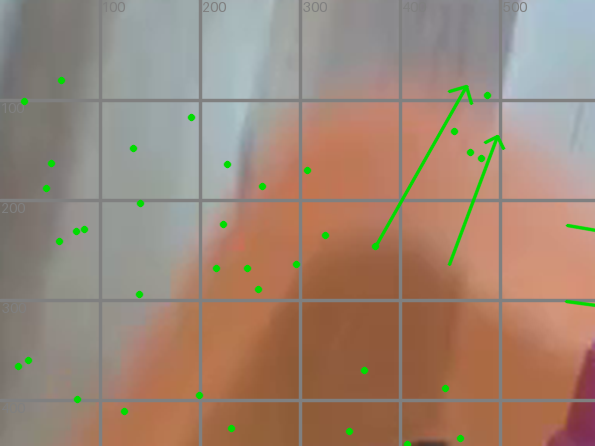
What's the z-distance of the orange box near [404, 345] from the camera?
182 mm

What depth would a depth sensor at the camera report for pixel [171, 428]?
181 mm

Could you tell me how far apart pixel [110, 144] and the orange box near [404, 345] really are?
63 mm

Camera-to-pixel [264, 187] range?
186 mm

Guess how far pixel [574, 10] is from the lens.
189 mm

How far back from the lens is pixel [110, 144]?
187 mm

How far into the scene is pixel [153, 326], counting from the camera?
183 mm

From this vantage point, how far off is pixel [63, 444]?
181 mm

